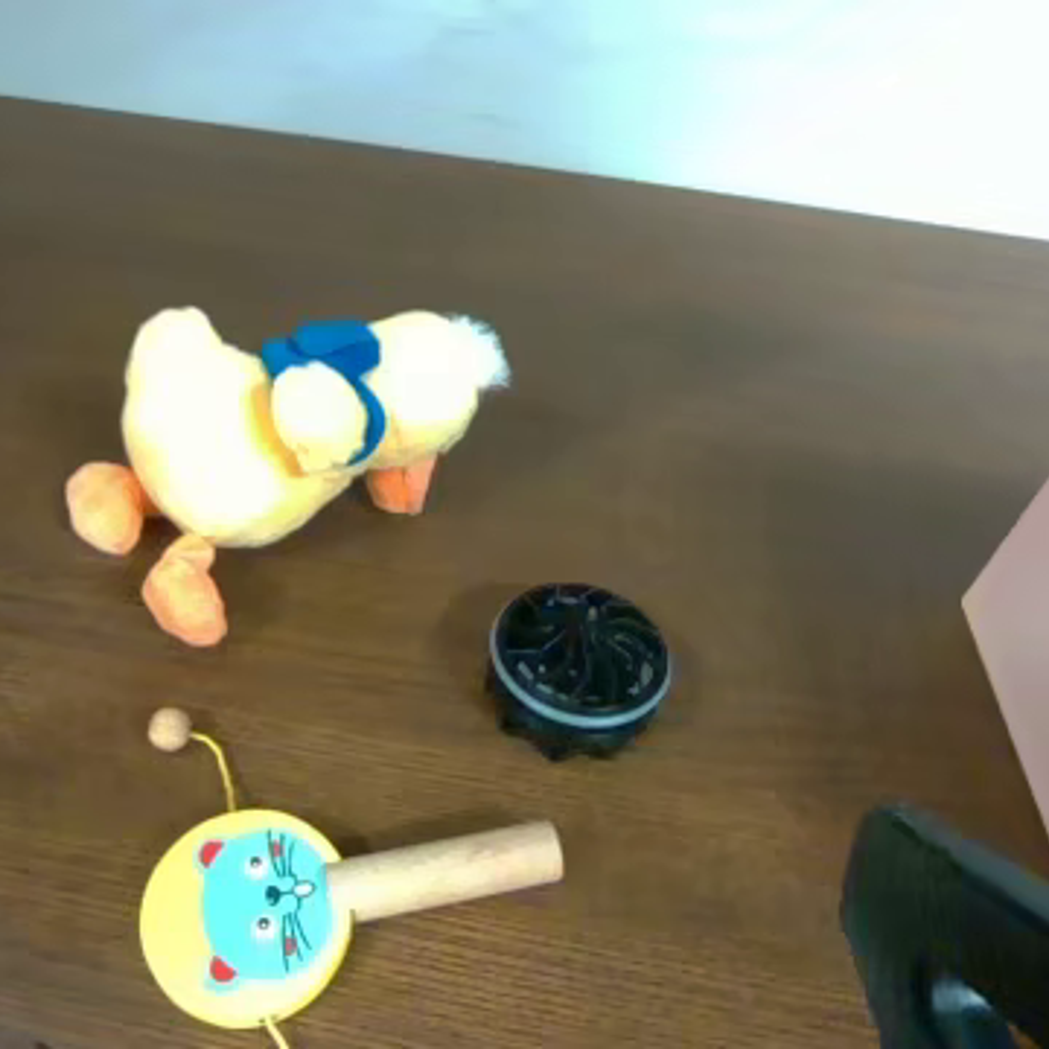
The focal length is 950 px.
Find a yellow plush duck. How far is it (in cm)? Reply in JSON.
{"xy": [257, 432], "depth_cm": 28.0}
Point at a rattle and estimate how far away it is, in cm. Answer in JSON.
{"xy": [257, 898], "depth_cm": 22.1}
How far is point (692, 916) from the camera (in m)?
0.239
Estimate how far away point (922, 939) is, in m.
0.082
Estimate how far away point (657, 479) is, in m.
0.367
